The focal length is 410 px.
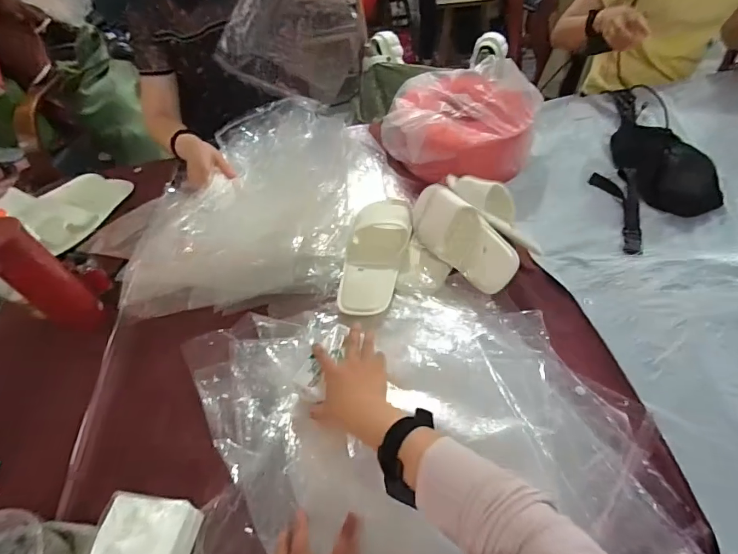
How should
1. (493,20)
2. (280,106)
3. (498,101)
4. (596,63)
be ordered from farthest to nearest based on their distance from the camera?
1. (493,20)
2. (596,63)
3. (280,106)
4. (498,101)

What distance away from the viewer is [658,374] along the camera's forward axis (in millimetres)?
549

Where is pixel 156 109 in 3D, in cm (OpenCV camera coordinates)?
(-51.9, -41.3, 101.8)

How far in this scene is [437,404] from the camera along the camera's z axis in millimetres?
540

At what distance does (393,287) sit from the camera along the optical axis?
67.6 cm

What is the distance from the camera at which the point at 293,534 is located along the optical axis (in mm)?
475

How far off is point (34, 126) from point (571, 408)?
1698 millimetres

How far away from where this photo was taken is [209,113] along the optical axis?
40.15 inches

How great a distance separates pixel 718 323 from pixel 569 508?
35.6 centimetres

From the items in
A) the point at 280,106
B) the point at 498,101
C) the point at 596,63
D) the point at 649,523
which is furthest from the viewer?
the point at 596,63

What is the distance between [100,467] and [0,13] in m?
1.521

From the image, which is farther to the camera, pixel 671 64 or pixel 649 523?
pixel 671 64

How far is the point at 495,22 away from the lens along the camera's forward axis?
1.992m

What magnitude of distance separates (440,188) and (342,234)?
0.660ft

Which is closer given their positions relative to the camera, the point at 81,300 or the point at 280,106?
the point at 81,300

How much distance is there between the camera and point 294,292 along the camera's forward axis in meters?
0.725

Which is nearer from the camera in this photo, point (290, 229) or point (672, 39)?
point (290, 229)

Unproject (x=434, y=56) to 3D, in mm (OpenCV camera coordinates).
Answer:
(359, -1200, 2155)

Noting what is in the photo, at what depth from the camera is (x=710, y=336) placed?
55.5cm

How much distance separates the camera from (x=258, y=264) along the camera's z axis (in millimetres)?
718

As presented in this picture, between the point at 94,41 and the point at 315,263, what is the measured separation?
5.054 ft

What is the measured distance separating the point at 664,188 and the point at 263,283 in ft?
2.430

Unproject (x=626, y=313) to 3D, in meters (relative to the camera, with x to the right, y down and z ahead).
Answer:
(0.391, 0.054, 0.610)
